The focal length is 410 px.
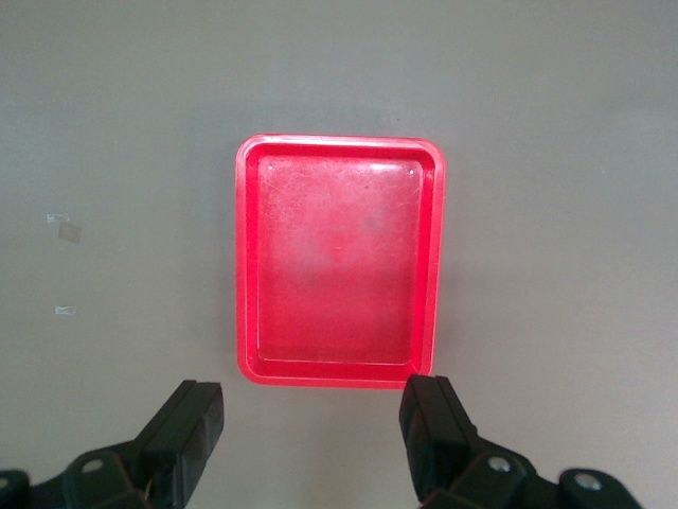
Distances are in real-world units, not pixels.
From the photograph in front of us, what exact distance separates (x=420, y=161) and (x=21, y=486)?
1.636 feet

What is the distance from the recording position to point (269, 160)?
541 millimetres

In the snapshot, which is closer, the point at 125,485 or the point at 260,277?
the point at 125,485

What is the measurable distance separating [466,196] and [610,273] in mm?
228

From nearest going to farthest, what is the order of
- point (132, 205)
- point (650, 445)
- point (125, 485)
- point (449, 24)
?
point (125, 485) < point (449, 24) < point (132, 205) < point (650, 445)

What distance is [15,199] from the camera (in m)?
0.555

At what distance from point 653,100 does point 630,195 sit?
122 millimetres

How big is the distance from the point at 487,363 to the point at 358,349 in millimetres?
185

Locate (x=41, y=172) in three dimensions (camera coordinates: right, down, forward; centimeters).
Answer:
(-40.6, -11.4, 54.9)

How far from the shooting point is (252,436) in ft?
1.982

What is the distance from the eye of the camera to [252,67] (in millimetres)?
525

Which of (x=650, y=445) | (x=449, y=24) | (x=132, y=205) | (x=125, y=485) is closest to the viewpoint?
(x=125, y=485)

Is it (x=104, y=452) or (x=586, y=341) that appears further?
(x=586, y=341)

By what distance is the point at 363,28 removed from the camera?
1.691ft

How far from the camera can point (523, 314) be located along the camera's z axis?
0.569 meters

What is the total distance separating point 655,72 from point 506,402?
47.8 centimetres

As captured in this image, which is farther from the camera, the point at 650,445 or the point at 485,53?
the point at 650,445

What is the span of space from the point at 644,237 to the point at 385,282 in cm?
35.6

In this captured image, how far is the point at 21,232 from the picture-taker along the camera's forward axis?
56.2 cm

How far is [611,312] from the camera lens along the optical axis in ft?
1.857

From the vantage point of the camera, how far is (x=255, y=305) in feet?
1.859

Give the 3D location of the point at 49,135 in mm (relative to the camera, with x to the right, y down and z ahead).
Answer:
(-390, -161, 542)

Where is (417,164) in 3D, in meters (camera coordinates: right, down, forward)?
(0.100, -0.120, 0.539)
